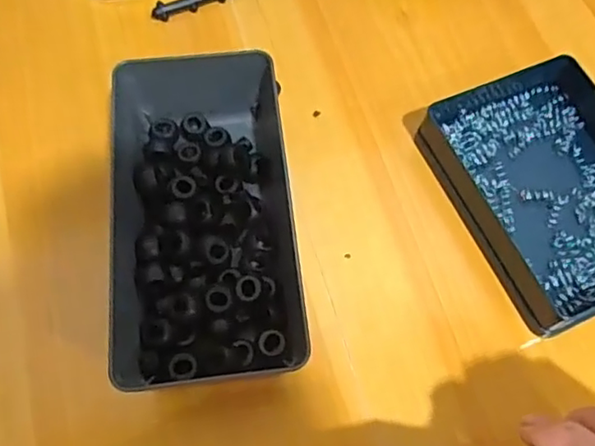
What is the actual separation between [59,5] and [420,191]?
0.283m

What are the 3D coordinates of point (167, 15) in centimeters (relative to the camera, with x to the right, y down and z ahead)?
(-9.1, -14.5, 41.1)

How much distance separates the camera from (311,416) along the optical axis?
0.306m

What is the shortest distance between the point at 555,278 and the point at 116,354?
0.237 m

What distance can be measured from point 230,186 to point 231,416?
0.128 metres

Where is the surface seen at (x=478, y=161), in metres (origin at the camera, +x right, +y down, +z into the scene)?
(0.112, -0.038, 0.362)

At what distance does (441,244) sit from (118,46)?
25.3 cm

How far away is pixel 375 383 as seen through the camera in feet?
1.031

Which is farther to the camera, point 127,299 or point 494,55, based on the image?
point 494,55

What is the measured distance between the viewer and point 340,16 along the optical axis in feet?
1.371

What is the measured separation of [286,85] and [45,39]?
0.168 metres

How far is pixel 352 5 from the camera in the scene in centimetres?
42.2

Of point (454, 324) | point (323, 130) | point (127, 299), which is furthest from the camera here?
point (323, 130)

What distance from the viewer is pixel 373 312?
331 millimetres

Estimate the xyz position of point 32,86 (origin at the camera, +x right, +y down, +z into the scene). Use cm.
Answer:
(-17.2, -8.9, 38.7)

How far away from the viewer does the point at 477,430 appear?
0.993ft

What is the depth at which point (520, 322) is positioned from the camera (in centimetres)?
32.8

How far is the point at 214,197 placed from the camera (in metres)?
0.337

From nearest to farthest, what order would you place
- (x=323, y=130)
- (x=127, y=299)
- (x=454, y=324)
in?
(x=127, y=299) < (x=454, y=324) < (x=323, y=130)

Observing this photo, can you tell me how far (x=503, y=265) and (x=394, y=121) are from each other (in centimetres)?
11.6

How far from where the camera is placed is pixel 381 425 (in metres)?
0.304
